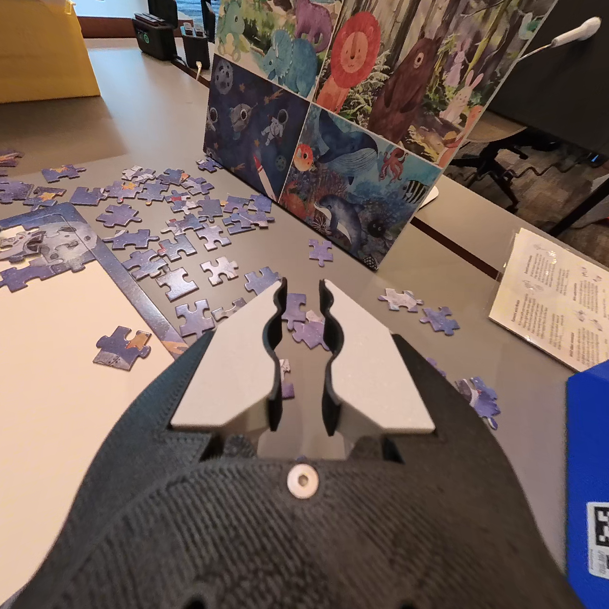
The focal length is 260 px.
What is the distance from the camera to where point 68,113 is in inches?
14.70

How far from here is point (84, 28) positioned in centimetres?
54.7

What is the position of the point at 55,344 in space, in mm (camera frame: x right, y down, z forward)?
(-186, 30, 191)

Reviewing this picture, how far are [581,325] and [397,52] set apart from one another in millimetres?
337

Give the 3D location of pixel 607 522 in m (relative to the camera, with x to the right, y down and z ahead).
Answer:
(0.183, 0.132, 0.154)

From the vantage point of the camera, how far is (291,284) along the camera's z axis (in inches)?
10.22

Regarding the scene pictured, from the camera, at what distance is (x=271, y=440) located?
17.8 cm

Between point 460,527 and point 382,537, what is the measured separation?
1.4 centimetres

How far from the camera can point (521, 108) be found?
0.203 m

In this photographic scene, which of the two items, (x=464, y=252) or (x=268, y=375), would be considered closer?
(x=268, y=375)

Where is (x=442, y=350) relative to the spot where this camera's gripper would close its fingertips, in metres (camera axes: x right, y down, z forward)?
(0.130, 0.058, 0.089)

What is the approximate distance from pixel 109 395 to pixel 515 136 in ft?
7.225

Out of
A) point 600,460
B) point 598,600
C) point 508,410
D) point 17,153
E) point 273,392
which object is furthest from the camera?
point 17,153

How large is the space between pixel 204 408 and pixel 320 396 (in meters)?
0.145

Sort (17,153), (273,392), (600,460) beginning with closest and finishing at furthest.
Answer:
1. (273,392)
2. (600,460)
3. (17,153)

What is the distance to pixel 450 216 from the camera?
1.234 feet

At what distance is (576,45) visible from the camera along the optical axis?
179 millimetres

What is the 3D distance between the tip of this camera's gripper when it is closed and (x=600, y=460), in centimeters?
24.0

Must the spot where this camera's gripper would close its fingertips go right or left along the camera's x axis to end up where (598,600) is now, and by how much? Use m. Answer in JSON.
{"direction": "right", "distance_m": 0.160}

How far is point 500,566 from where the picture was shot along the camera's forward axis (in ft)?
0.132

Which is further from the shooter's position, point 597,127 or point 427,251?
point 427,251

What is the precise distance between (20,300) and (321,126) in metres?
0.311

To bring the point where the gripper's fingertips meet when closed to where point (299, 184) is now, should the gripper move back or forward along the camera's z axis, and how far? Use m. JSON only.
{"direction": "forward", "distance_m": 0.148}

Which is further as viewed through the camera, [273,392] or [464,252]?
[464,252]

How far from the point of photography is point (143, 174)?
320 millimetres

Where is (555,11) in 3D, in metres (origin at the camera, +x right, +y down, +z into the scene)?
(0.176, -0.205, 0.179)

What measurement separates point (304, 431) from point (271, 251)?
0.597 feet
